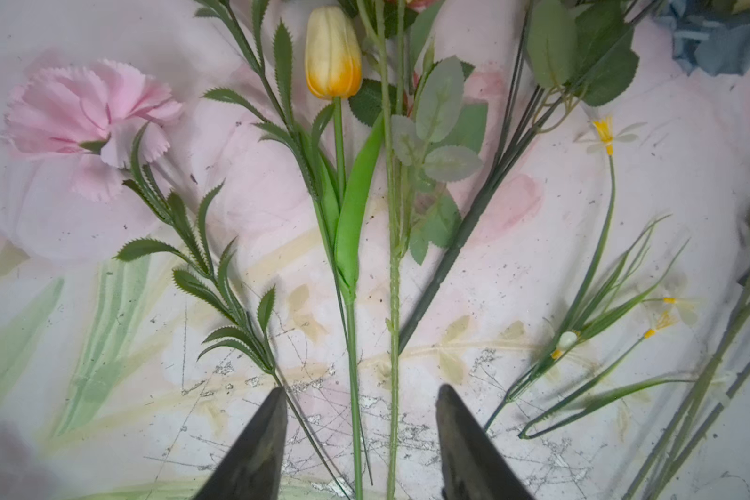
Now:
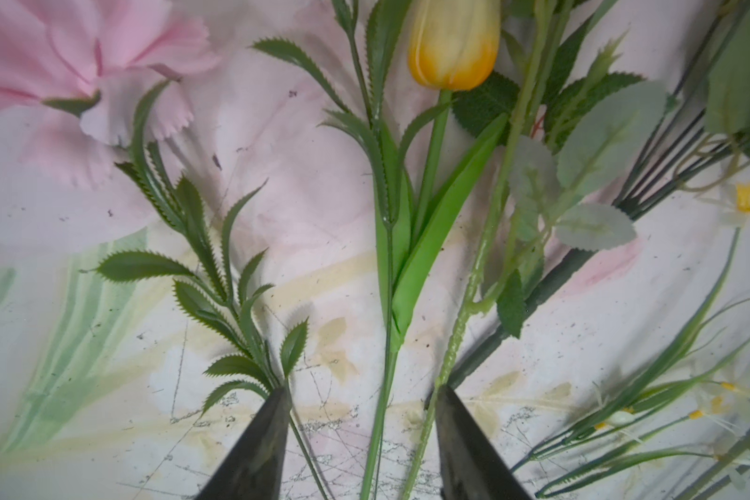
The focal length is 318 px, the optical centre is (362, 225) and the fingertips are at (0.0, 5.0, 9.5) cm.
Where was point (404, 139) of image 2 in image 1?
[313, 134]
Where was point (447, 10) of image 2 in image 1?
[316, 46]
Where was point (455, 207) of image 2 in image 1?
[365, 177]
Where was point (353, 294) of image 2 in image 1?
[309, 263]
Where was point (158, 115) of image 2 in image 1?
[147, 145]
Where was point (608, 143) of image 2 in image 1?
[440, 103]
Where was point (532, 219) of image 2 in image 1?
[423, 175]
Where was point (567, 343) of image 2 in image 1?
[505, 283]
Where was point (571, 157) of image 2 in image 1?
[422, 119]
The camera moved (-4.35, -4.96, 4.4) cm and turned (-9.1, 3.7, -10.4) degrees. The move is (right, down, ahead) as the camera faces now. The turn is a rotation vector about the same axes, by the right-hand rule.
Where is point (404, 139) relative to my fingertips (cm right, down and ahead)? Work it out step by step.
In image 1: (313, 134)
Lens distortion: small
Corrected for the turn = (313, 134) rotated by (9.1, -3.7, 10.4) degrees = (311, 65)
Shift in x = 311 - 404 = -93 px
Pixels from centre = 311 - 362 = -51 px
Depth = (focal length * move right - pixels from centre * move ahead) / shift = (318 * (-4.35) - (-51) * 4.4) / (-93) = (-1383.3 - (-224.4)) / (-93) = -1158.9 / (-93) = 12.5 cm
Right of the camera ~ 1.7 cm
Down from the camera ~ -3.2 cm
Offset = (right, down, depth) - fingertips = (1.7, -3.2, 12.5) - (0.0, 5.0, 9.5) = (1.7, -8.2, 3.0) cm
Is that point where the fingertips would close? no
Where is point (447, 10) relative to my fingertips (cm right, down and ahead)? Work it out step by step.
In image 1: (316, 46)
Lens distortion: small
Corrected for the turn = (316, 46) rotated by (9.1, -3.7, 10.4) degrees = (331, -38)
Shift in x = 331 - 447 = -116 px
Pixels from centre = 331 - 362 = -31 px
Depth = (focal length * move right - pixels from centre * move ahead) / shift = (318 * (-4.35) - (-31) * 4.4) / (-116) = (-1383.3 - (-136.4)) / (-116) = -1246.9 / (-116) = 10.7 cm
Right of the camera ~ 2.9 cm
Down from the camera ~ -6.8 cm
Offset = (right, down, depth) - fingertips = (2.9, -6.8, 10.7) - (0.0, 5.0, 9.5) = (2.9, -11.8, 1.2) cm
Is that point where the fingertips would close? no
